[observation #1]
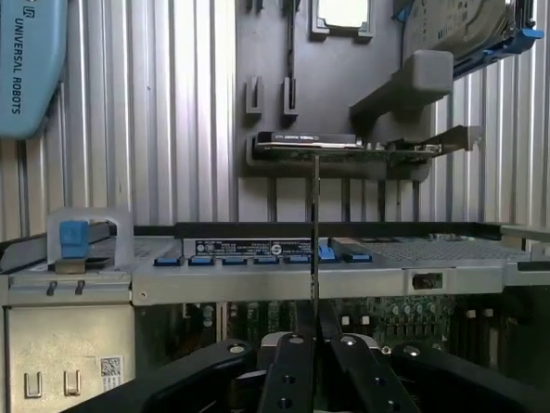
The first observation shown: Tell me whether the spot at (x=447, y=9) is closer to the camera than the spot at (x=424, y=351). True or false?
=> false
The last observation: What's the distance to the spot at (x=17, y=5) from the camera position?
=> Somewhere near 0.309 m.
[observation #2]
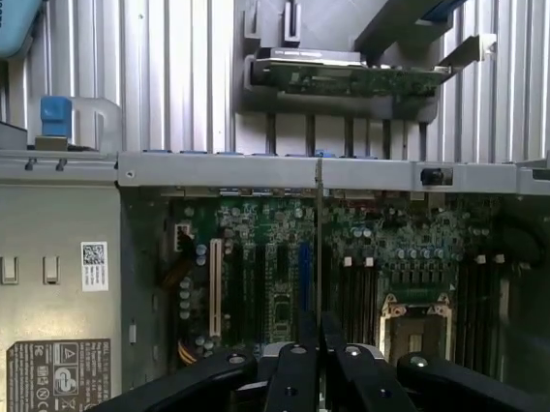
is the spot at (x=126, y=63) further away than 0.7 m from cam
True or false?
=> false
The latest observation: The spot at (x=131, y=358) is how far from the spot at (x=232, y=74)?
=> It's about 0.263 m.
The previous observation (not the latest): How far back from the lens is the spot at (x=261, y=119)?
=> I'd say 0.368 m.
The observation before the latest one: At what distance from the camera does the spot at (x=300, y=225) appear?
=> Around 0.367 m.
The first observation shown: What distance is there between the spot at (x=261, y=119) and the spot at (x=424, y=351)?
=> 0.301 m or so.
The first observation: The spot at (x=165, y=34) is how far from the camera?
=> Approximately 0.362 m.
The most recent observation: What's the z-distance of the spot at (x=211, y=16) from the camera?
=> 0.366 m from the camera.
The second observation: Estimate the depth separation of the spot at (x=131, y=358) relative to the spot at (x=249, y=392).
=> About 0.123 m.
